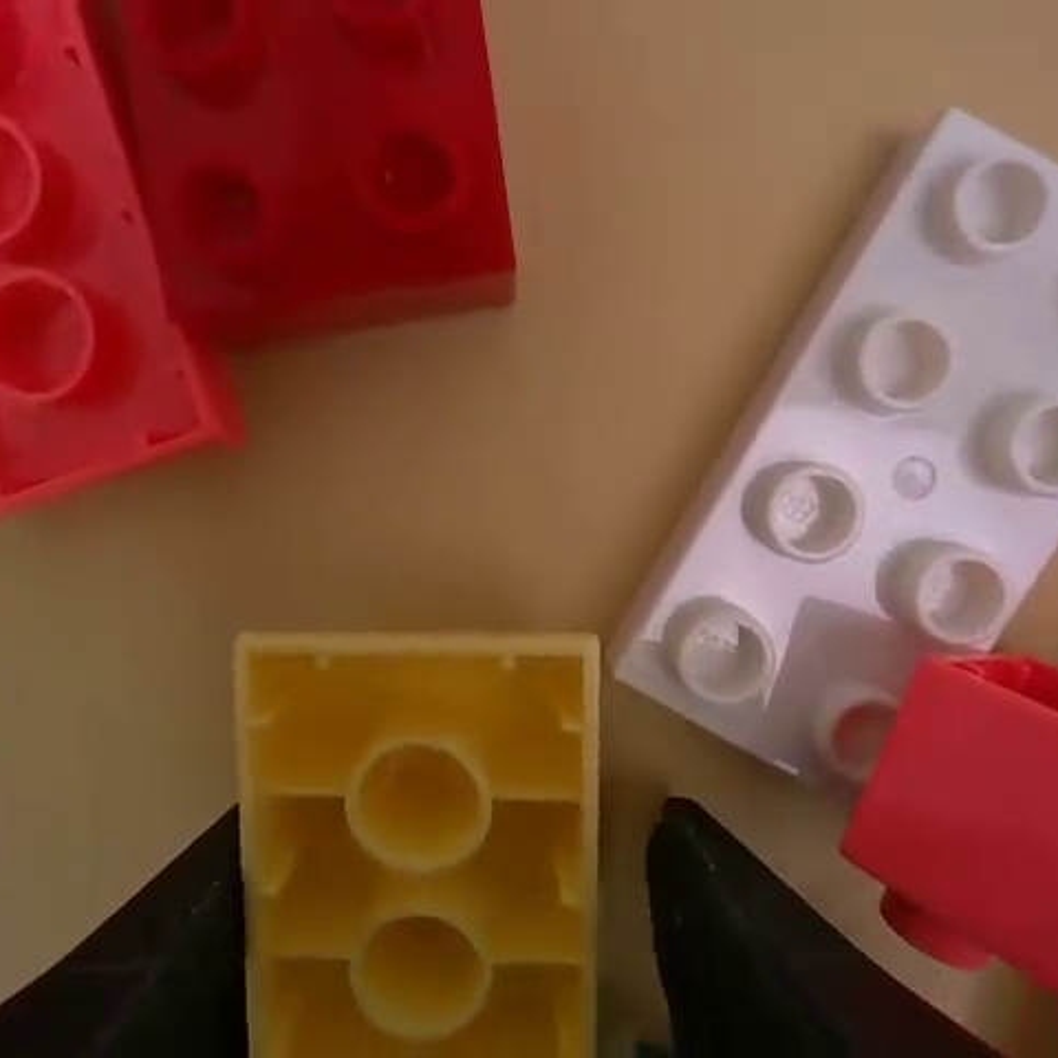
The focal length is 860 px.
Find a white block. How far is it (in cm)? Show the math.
Position in the image: (924, 441)
Edges: (774, 383), (1057, 550)
Span in pixels = sqrt((1057 - 774)^2 + (550 - 383)^2) = 329 px
True span: about 3.3 cm
Depth = focal length * true span / span in pixels = 860 * 3.3 / 329 = 8.6 cm
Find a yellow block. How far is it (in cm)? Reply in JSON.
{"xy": [419, 851], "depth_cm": 7.4}
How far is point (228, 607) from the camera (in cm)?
10.0
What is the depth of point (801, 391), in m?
0.09
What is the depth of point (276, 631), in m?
0.10
